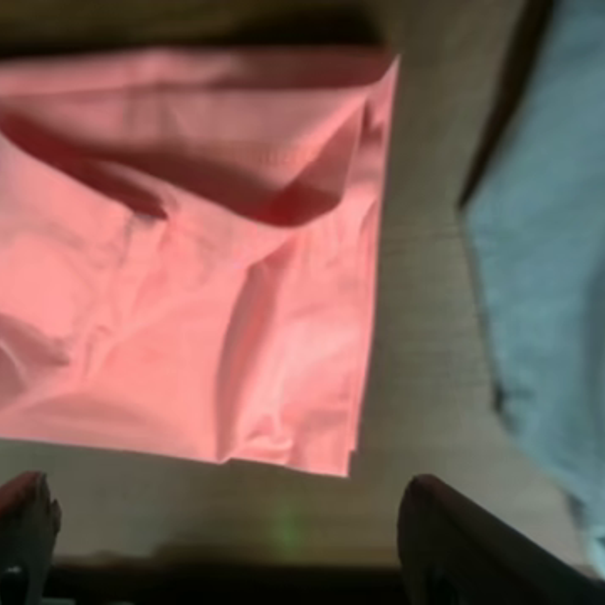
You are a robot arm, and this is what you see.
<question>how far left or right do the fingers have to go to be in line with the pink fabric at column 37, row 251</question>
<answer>63 millimeters to the left.</answer>
